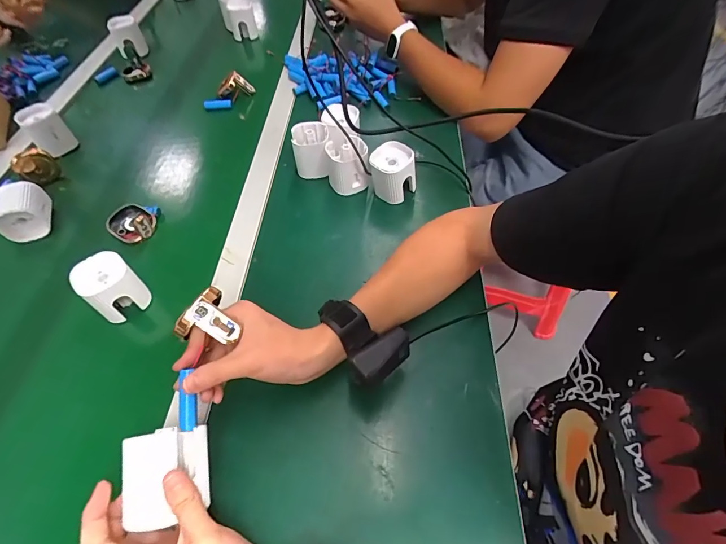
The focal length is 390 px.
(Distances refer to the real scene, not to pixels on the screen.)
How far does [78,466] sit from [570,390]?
2.109 feet

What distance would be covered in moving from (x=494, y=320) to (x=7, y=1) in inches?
57.21

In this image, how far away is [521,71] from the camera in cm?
59.6

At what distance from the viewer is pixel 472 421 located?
1.269 ft

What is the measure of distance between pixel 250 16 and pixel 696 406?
1066 mm

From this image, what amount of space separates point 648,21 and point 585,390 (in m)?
0.576

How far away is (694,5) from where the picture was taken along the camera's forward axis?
56.0cm

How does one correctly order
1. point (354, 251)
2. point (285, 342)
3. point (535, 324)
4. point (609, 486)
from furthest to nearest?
point (535, 324) → point (354, 251) → point (285, 342) → point (609, 486)

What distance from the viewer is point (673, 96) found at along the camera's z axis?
69.5 cm

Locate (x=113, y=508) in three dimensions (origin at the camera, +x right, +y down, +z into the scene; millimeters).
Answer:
(-193, 183, 300)

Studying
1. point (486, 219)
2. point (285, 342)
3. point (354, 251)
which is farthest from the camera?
point (354, 251)

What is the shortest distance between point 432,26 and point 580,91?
0.510 metres

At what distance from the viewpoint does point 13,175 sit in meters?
0.598

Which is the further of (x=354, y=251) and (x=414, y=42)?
(x=414, y=42)

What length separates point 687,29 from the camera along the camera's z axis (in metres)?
0.597

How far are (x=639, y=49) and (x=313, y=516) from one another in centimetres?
79.8

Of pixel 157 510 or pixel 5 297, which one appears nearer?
pixel 157 510

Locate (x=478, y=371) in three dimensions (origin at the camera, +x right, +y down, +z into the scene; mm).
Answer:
(122, 106, 410)

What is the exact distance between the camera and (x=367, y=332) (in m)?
0.376

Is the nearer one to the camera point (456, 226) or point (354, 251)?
point (456, 226)

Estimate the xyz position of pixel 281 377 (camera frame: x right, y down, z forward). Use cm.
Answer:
(-7.2, 9.4, 34.3)

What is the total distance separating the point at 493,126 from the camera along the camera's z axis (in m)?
0.625

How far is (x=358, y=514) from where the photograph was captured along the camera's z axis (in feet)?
1.141
